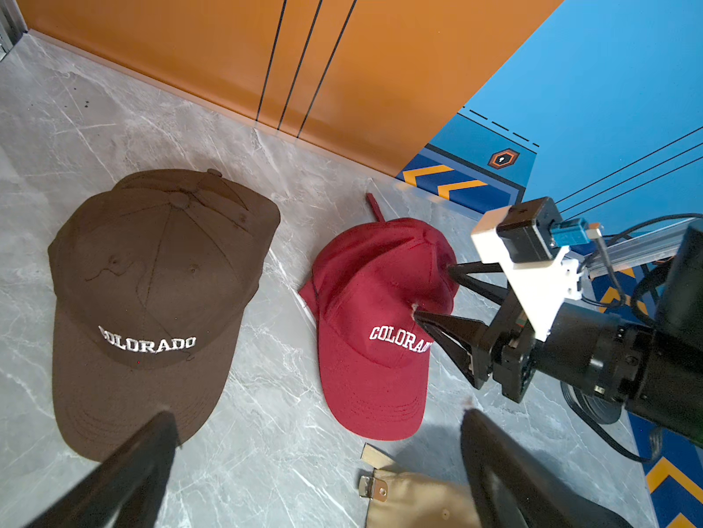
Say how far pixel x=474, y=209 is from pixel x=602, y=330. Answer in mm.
475
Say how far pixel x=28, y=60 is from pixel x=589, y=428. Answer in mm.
1002
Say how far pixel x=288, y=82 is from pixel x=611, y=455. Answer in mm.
807
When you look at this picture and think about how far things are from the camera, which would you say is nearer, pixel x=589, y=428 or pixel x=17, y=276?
pixel x=17, y=276
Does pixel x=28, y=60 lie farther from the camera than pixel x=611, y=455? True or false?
False
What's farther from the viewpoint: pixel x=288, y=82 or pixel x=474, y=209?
pixel x=474, y=209
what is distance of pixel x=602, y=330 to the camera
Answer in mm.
236
